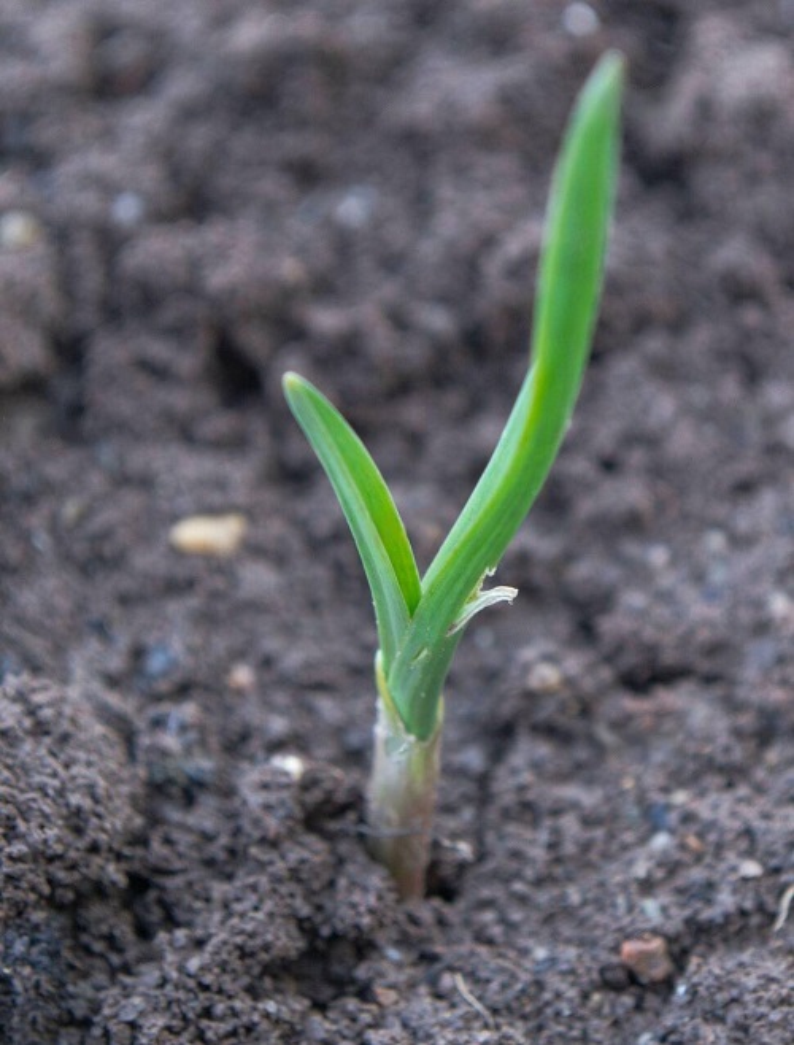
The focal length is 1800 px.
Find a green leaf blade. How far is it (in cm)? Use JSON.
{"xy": [537, 393], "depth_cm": 16.6}
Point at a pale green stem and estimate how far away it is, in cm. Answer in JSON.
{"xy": [400, 794], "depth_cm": 21.1}
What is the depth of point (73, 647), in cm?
24.2
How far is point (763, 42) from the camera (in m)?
0.321
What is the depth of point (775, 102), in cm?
30.6
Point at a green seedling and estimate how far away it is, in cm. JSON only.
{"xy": [488, 505], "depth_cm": 17.7}
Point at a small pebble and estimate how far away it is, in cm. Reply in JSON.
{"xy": [208, 534], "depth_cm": 26.0}
